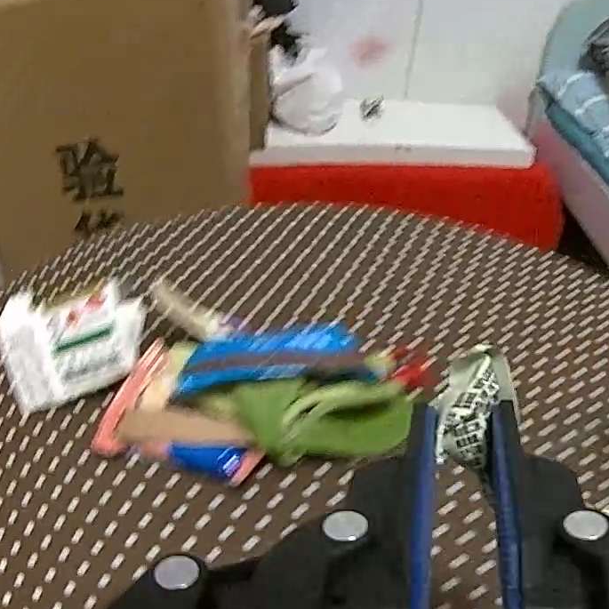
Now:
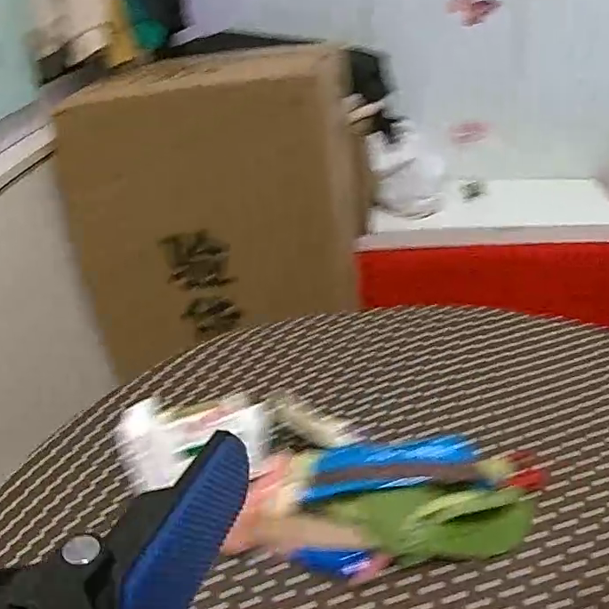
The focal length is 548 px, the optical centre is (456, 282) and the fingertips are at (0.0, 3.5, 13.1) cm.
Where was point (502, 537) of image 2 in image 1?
[383, 435]
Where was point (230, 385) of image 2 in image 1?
[110, 281]
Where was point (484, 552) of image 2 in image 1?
[364, 451]
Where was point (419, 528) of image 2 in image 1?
[297, 423]
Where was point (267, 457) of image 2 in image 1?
[143, 350]
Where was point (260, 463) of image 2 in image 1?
[135, 357]
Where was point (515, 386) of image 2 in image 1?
[404, 287]
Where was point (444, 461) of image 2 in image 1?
[326, 351]
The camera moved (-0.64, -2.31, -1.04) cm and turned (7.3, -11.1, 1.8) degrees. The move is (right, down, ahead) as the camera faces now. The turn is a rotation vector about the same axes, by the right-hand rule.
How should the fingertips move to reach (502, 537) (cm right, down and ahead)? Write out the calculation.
Same point in image 1: (383, 435)
Lens distortion: too large to triangulate
Depth by eye ~ 25.2 cm
Right of the camera ~ 2.3 cm
Down from the camera ~ 12.7 cm
Offset = (right, down, depth) - fingertips = (2.3, 12.7, 25.2) - (0.0, 3.5, 13.1) = (2.3, 9.2, 12.1) cm
Would closing now pinch that exact spot? no
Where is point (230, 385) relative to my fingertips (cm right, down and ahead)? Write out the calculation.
Same point in image 1: (110, 281)
Lens distortion: too large to triangulate
Depth by eye ~ 34.7 cm
Right of the camera ~ -15.4 cm
Down from the camera ~ 7.0 cm
Offset = (right, down, depth) - fingertips = (-15.4, 7.0, 34.7) - (0.0, 3.5, 13.1) = (-15.4, 3.5, 21.6) cm
Would closing now pinch that exact spot? no
